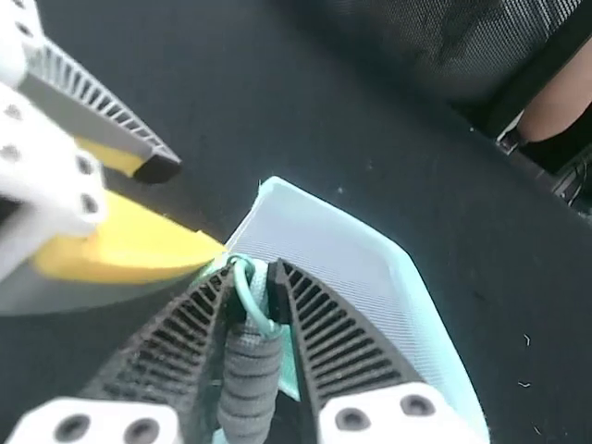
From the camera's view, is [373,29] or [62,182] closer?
[62,182]

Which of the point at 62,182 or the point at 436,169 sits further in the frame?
the point at 436,169

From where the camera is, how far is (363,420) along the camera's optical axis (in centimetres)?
7.4

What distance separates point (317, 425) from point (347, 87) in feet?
1.391

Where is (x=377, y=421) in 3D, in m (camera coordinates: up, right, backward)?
(-0.035, 0.015, -0.072)

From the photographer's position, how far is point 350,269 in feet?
1.056

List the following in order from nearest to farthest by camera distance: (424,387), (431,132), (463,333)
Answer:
1. (424,387)
2. (463,333)
3. (431,132)

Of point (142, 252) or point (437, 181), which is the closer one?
point (142, 252)

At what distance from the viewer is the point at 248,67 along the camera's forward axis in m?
0.434

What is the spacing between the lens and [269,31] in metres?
0.477

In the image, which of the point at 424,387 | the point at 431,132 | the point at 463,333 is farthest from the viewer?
the point at 431,132

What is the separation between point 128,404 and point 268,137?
0.329m

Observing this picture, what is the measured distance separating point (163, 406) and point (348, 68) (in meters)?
0.455

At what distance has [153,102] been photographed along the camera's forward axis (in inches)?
14.85

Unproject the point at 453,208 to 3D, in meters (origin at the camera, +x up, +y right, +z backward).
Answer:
(0.007, 0.152, -0.394)

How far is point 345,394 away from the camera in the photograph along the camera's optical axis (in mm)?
78

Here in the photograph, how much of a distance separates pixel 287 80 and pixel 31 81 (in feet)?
1.164

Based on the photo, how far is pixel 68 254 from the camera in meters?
0.083

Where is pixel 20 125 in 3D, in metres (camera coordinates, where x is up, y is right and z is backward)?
(0.017, -0.050, -0.077)

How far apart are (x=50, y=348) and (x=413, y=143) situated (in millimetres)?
358

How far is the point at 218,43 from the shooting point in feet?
1.462

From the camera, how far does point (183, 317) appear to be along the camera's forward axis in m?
0.100

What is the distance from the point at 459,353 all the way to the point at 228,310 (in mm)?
255
